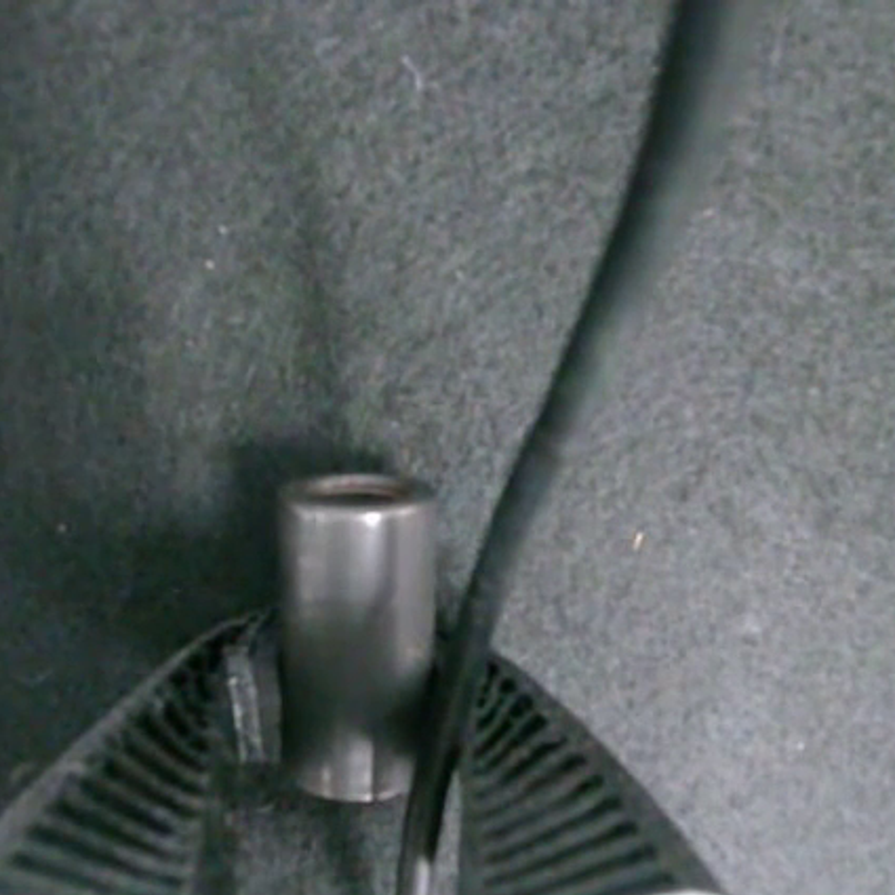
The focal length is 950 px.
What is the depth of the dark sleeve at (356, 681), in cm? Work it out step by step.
Real span ~ 3.8 cm
Opposite edges: (356, 474), (356, 801)
Span in the image = 801 - 474 = 327 px
Distance = focal length * real span / span in the image = 950 * 3.8 / 327 = 11.0 cm
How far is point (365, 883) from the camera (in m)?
0.13
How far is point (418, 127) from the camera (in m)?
0.12
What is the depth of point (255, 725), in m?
0.11
